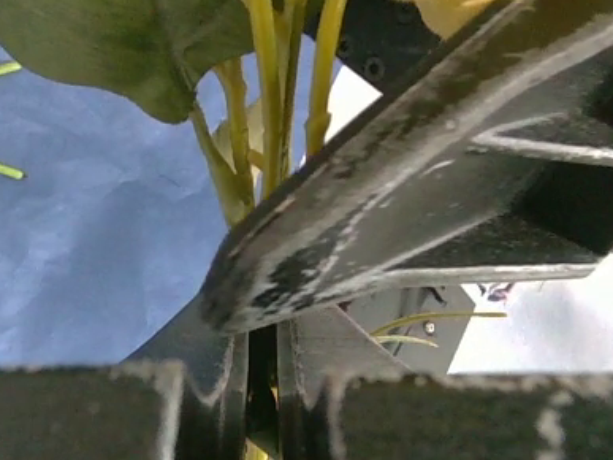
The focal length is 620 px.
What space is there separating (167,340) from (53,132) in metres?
0.302

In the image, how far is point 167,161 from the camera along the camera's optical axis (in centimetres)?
39.6

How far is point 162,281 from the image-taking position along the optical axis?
1.230ft

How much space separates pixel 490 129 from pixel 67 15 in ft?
0.232

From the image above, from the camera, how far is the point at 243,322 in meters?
0.083

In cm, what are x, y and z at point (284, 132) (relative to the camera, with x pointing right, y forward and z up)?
(-0.4, 10.2, 1.6)

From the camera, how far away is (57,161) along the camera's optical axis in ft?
1.148

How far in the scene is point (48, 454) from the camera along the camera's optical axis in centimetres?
3.2

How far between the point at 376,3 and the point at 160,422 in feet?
0.411

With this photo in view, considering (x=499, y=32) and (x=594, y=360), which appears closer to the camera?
(x=499, y=32)

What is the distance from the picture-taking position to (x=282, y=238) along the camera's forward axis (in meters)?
0.070

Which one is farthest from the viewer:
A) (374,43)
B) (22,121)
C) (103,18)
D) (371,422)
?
(22,121)

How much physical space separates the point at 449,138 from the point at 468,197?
0.028 meters

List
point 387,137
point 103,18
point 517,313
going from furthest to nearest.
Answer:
point 517,313, point 103,18, point 387,137

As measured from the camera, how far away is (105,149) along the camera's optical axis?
0.371 meters

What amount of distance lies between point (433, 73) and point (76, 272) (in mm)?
311

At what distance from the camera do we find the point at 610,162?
95 millimetres

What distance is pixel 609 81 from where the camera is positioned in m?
0.103

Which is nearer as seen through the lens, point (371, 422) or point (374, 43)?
point (371, 422)

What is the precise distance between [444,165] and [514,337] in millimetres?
589

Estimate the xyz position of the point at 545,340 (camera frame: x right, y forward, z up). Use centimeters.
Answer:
(24.8, 66.4, -11.3)

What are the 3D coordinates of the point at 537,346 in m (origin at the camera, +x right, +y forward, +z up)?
(0.235, 0.652, -0.117)

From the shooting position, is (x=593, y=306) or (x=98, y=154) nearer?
(x=98, y=154)
